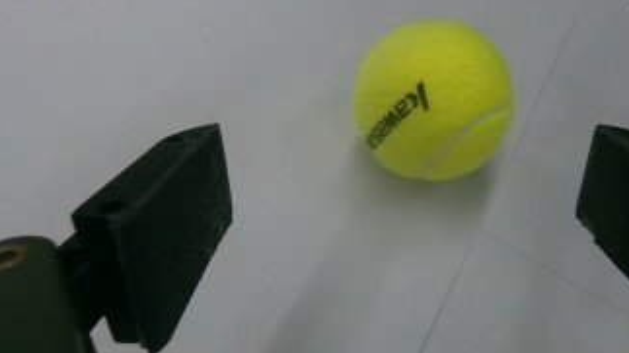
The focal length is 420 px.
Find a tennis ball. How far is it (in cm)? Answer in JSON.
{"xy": [433, 100], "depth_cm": 15.0}
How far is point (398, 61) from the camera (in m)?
0.154
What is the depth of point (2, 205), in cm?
16.0
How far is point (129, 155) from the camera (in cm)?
18.1
